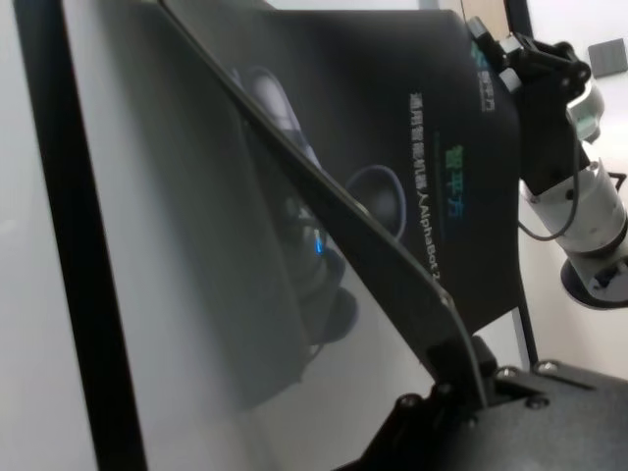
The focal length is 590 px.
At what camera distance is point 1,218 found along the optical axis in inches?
5.74

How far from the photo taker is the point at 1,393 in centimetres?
14.7

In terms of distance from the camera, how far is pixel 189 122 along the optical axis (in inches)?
7.89

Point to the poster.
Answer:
(442,148)

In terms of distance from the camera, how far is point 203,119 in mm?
207

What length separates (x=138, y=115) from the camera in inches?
7.11

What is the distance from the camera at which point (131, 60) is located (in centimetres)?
17.7
